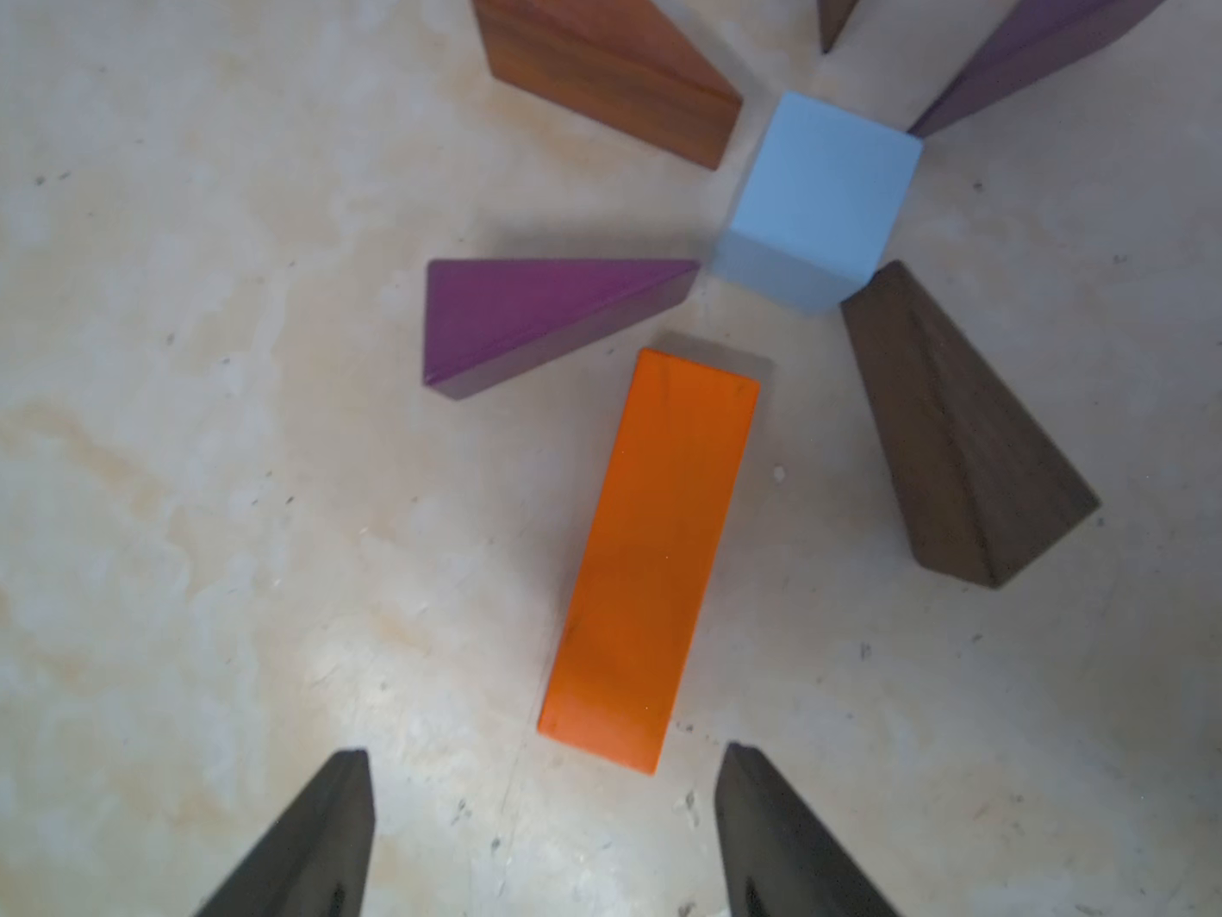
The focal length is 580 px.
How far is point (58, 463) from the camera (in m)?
0.166
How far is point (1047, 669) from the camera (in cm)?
13.9
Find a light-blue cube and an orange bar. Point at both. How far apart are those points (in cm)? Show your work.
Light-blue cube: at (822, 196), depth ≈ 12.0 cm
Orange bar: at (678, 448), depth ≈ 13.4 cm
Offset in the image plane ≈ 5.6 cm
Depth offset = 13.4 − 12.0 = 1.4 cm
Distance = √(offset in the image plane² + depth offset²) = √(5.6² + 1.4²) = 5.8 cm
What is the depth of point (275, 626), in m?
0.159
